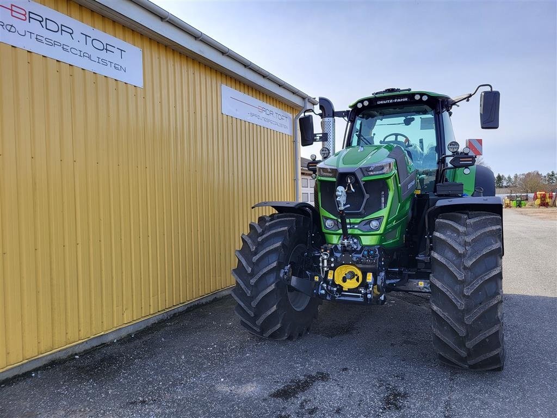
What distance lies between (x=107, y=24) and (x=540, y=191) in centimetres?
4518

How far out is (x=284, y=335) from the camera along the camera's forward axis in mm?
4125

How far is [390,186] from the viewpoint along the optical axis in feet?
12.6

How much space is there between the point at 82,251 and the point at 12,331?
978 mm

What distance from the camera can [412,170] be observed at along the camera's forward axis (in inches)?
170

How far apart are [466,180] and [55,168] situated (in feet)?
16.3

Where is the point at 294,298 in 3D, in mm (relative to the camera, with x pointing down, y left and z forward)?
(1028, -184, 4480)

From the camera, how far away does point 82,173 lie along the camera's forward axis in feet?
13.7

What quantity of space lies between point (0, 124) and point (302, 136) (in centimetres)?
337

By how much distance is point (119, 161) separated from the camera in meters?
4.62

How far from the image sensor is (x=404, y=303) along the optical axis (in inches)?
224

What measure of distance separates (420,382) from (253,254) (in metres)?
1.94

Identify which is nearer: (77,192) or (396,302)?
(77,192)

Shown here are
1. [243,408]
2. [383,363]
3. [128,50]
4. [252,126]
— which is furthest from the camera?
[252,126]

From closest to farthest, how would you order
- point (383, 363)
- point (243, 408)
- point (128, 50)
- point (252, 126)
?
point (243, 408), point (383, 363), point (128, 50), point (252, 126)

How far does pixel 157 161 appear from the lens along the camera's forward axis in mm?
5180

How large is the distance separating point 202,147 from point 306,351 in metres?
3.42

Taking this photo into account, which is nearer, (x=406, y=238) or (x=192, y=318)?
(x=406, y=238)

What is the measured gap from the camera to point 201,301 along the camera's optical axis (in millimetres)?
5953

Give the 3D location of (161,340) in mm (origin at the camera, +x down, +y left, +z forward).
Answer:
(1521, 1351, 4516)

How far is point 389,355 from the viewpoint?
13.0ft

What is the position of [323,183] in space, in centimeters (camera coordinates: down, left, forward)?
(-28, -49, 418)
